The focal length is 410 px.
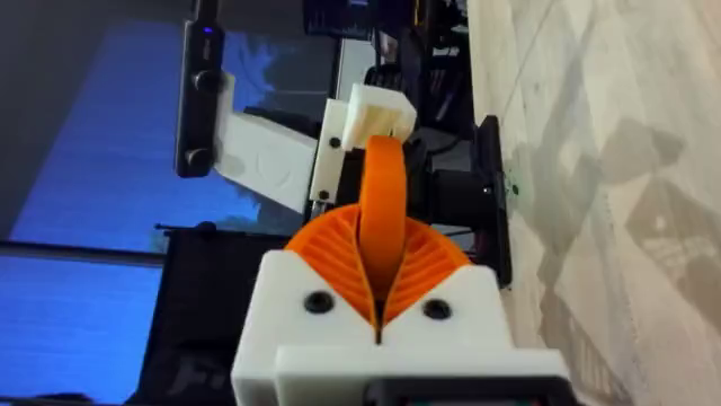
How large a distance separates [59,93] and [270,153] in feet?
9.75

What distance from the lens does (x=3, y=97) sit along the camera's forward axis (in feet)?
8.30

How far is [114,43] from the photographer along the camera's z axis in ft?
8.91

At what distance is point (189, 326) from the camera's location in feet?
6.15

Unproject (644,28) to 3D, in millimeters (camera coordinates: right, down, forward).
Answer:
(173, -104, 254)

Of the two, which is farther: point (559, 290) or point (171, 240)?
point (171, 240)

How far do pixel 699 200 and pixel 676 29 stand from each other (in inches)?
3.88

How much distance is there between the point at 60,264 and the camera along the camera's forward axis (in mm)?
2260

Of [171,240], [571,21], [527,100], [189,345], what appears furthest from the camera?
[171,240]

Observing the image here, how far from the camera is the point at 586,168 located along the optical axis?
0.979 ft

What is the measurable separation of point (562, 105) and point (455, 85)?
1.54 meters

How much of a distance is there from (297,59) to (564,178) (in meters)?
2.73

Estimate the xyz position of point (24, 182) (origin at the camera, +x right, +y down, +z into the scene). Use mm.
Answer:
(-1981, -88, 2389)

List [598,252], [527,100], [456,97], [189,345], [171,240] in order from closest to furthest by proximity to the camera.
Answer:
[598,252], [527,100], [189,345], [456,97], [171,240]

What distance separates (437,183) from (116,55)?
296.1cm

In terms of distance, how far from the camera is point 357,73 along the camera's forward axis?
109.01 inches

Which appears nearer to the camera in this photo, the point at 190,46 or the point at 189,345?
the point at 190,46

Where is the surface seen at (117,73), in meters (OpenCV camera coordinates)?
(-1.595, -0.795, 2.650)

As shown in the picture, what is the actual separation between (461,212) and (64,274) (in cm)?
254.2

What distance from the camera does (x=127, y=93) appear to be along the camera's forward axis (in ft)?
8.58

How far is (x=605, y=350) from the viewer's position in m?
0.26

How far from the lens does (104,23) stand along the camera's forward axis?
2750 millimetres

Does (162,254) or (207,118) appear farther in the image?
(162,254)
